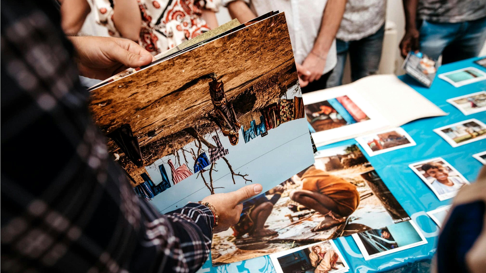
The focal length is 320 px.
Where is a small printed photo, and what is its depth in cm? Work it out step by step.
Pixel: (389, 239)
Endpoints: (357, 246), (421, 232)
Size in the image = √((421 - 357)² + (246 - 232)²) = 66 px
Real size ≈ 13.5 cm
Depth = focal length × real size / size in the image = 320 × 13.5 / 66 = 65.5 cm
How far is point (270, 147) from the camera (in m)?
0.657
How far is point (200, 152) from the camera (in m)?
0.603
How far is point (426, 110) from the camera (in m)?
0.949
